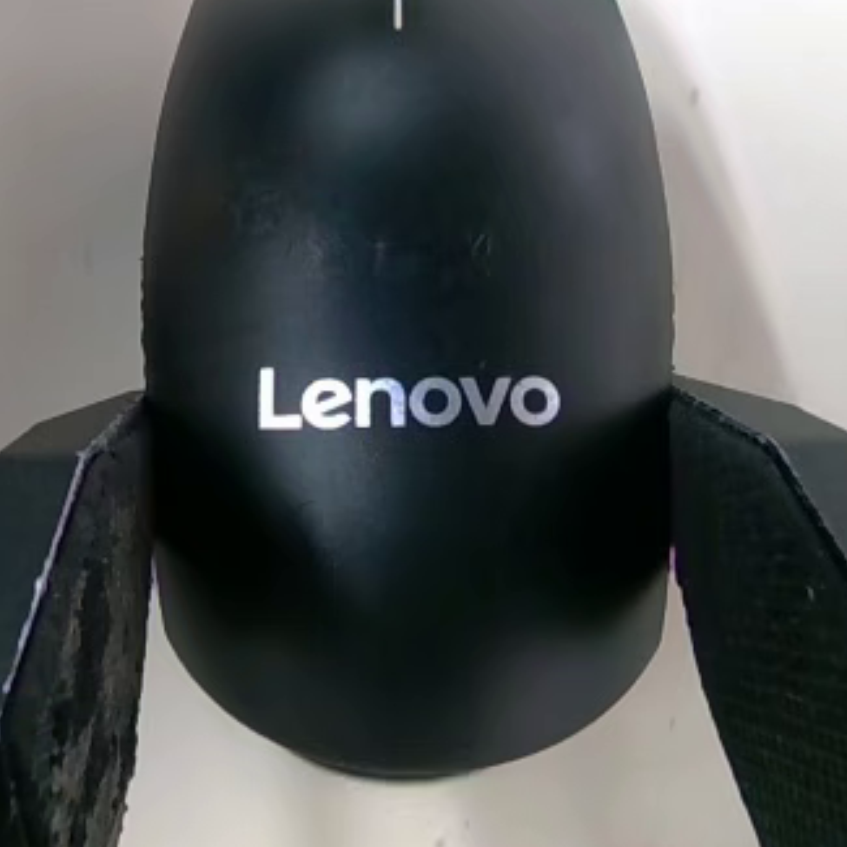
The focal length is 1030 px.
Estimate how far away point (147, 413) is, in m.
0.098
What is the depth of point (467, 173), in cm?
9.1
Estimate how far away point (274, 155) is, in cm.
9.4
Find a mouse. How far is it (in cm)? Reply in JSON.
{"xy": [410, 261], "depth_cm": 8.9}
